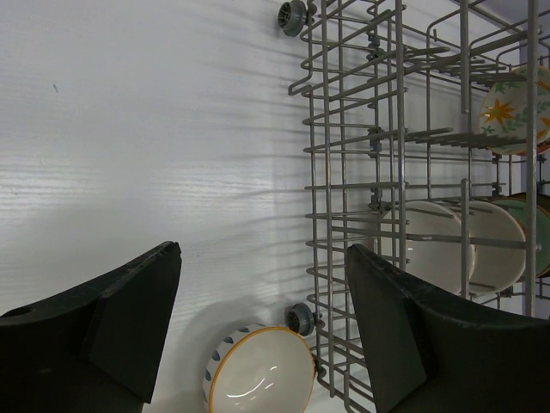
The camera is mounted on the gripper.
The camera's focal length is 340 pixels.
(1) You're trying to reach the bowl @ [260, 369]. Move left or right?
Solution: Left, judging by the image.
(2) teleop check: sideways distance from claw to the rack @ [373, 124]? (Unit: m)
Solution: 0.135 m to the right.
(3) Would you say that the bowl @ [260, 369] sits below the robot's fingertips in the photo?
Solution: Yes.
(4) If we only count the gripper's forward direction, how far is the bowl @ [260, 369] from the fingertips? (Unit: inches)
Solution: About 0.3 in.
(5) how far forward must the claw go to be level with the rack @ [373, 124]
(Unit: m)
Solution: 0.290 m from the fingertips.
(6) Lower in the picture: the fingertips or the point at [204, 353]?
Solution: The point at [204, 353] is lower in the picture.
